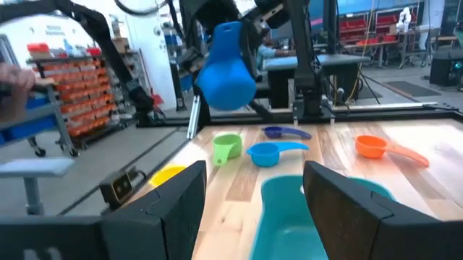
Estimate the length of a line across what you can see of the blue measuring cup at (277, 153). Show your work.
Physical size ≈ 4.6 cm
Endpoints: (277, 142), (278, 162)
Size in pixels = sqrt((278 - 277)^2 + (162 - 142)^2) = 20 px
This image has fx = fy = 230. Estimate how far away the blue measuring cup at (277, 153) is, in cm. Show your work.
Depth = focal length * physical size / size in pixels = 230 * 4.6 / 20 = 52.9 cm
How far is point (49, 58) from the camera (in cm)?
293.9
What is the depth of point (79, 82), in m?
3.18
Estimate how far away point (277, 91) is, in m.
1.21
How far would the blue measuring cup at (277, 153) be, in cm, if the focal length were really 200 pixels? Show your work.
Depth = focal length * physical size / size in pixels = 200 * 4.6 / 20 = 46.0 cm
